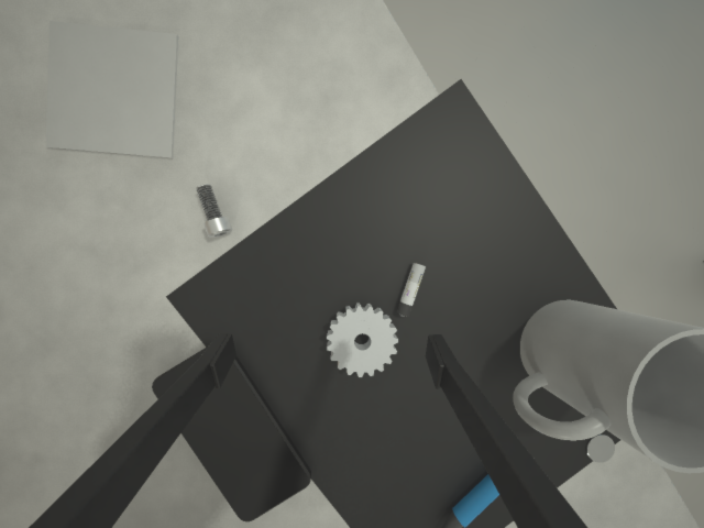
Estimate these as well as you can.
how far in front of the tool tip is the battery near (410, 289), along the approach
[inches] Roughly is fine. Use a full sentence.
The approach depth from the fingertips to the battery near (410, 289) is about 4 in.
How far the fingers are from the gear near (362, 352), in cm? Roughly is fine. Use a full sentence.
Right now, the gear near (362, 352) is 10 cm from the gripper tips.
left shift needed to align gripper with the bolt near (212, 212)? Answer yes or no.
Yes
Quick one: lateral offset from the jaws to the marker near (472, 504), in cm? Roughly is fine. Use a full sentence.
To be in line with the marker near (472, 504), the fingertips should slide 11 cm right.
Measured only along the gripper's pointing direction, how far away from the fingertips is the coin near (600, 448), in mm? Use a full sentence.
The along-axis distance from the fingertips to the coin near (600, 448) works out to 52 mm.
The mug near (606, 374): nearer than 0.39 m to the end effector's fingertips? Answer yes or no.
Yes
